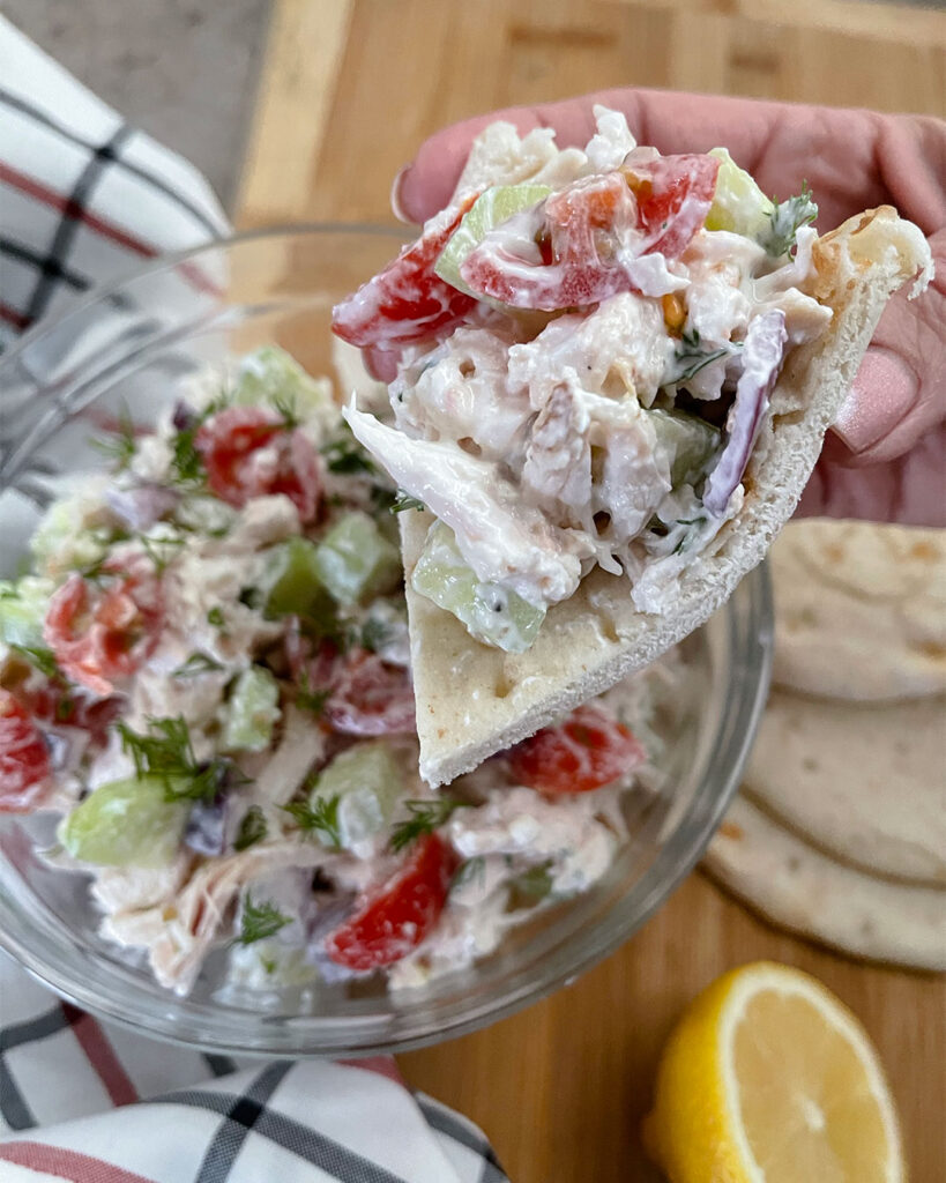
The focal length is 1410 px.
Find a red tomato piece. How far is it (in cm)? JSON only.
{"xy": [595, 235], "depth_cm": 19.2}
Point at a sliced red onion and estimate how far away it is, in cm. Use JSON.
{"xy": [747, 406], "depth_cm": 18.8}
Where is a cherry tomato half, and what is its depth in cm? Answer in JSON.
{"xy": [576, 753], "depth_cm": 26.4}
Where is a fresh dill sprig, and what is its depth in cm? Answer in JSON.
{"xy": [172, 759], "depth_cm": 26.3}
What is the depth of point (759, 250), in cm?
20.0
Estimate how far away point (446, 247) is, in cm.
20.3
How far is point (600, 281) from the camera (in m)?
0.192
